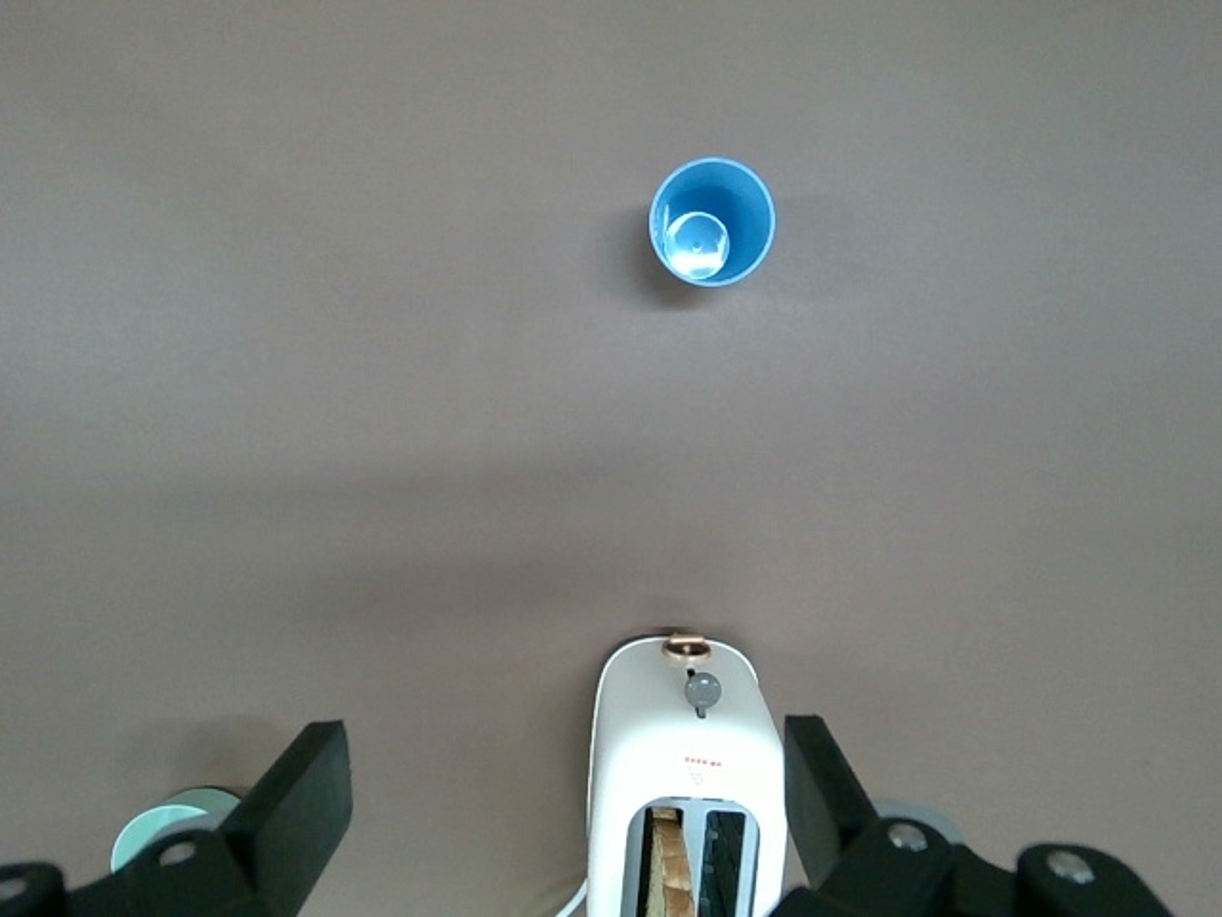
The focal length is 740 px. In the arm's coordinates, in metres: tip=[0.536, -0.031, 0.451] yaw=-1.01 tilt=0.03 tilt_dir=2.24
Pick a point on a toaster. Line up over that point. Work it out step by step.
Toaster: pixel (684, 801)
Going straight down, the gripper lands at: (616, 467)
Offset right in the image ~ 0.046 m
Offset up in the image ~ -0.203 m
Image right, in the arm's axes = (cos(yaw), sin(yaw)) = (cos(-1.01), sin(-1.01)) = (0.532, -0.847)
Image up, in the arm's axes = (-sin(yaw), cos(yaw)) = (0.847, 0.532)
Move = offset right * image right + offset up * image up = 0.046 * (0.532, -0.847) + (-0.203) * (0.847, 0.532) = (-0.147, -0.147) m
Target = tip + move = (0.536, -0.031) + (-0.147, -0.147) = (0.389, -0.178) m
Length of the move = sqrt((-0.147)**2 + (-0.147)**2) = 0.208 m
Lined up before moving (within 0.02 m)? 0.208 >= 0.02, so no
